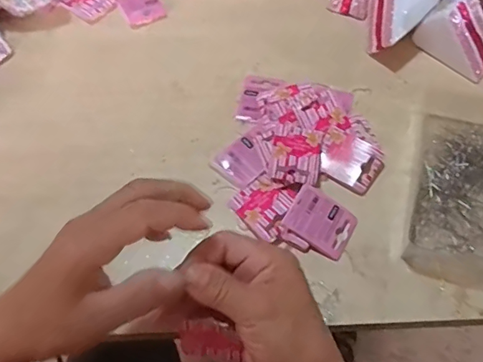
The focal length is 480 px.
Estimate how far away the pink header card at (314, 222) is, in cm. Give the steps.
Opposite edges: (291, 204), (349, 241)
Physical span ≈ 6.2 cm
Span in pixels = sqrt((349 - 291)^2 + (241 - 204)^2) = 69 px
Distance = focal length * physical span / span in pixels = 480 * 6.2 / 69 = 43.1 cm
